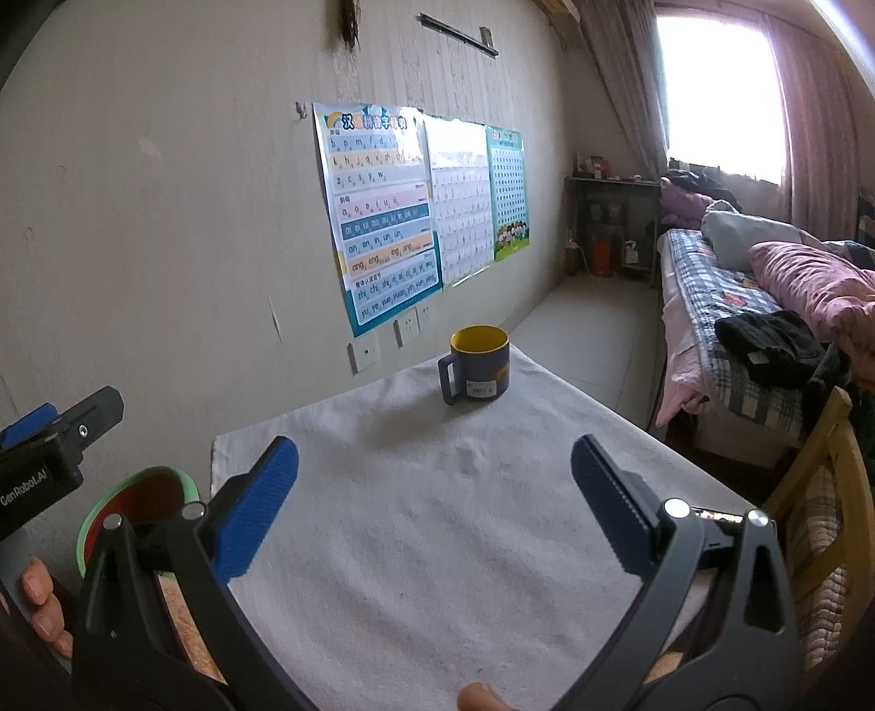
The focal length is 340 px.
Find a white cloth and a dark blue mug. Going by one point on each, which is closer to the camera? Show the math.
White cloth: pixel (437, 519), depth ≈ 31.0 cm
Dark blue mug: pixel (480, 365), depth ≈ 44.7 cm
Depths: 31.0 < 44.7
Closer to the camera: white cloth
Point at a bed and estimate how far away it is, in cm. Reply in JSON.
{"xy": [700, 296], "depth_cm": 61.8}
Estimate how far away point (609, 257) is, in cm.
213.4
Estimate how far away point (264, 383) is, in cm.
64.5
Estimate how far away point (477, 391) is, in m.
0.468
